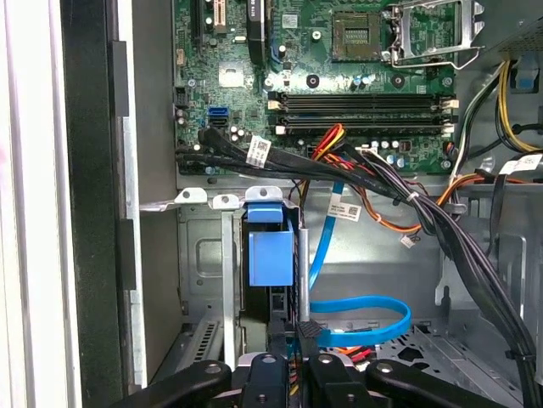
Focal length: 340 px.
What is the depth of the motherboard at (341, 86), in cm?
29.7
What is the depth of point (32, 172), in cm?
31.3
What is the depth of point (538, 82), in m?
0.303
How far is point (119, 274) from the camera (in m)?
0.147
